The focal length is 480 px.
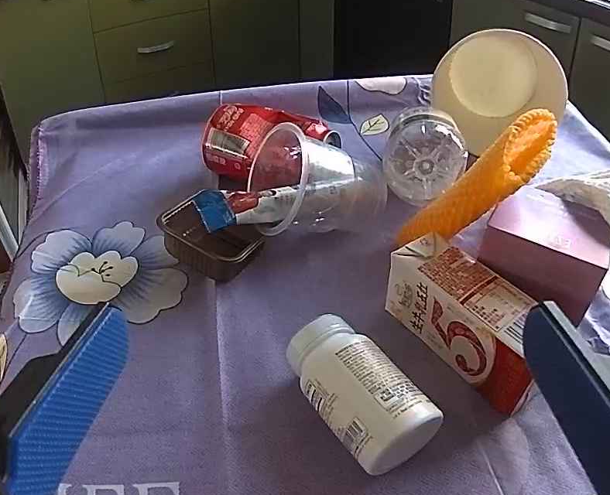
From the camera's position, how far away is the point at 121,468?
227 mm

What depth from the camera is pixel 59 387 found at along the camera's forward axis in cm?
8.3

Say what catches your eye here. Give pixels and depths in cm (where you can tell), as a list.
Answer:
- clear bottle (424,155)
- purple flowered tablecloth (142,442): 24.0 cm
- clear plastic cup (313,184)
- mauve box (549,253): 23.9 cm
- red-and-white carton (460,326): 25.3 cm
- red can (244,138): 38.9 cm

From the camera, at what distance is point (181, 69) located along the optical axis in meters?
1.758

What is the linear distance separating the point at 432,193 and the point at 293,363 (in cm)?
16.9

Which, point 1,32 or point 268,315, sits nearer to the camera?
point 268,315

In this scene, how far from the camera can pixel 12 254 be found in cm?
126.2

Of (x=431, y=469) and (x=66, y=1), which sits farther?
(x=66, y=1)

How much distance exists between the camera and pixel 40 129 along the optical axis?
481 millimetres

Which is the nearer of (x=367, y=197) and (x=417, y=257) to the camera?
(x=417, y=257)

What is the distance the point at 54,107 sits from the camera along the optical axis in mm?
1593

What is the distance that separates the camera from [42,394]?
79 mm

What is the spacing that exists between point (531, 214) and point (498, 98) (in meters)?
0.209

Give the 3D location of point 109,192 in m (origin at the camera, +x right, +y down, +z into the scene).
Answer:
(-0.183, -0.047, 0.419)

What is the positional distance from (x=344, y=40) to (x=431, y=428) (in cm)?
165.7

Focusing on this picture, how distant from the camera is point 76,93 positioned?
160.4cm

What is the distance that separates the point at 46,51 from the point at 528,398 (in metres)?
1.791

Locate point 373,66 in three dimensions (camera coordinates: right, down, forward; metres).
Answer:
(0.237, -0.624, 1.552)
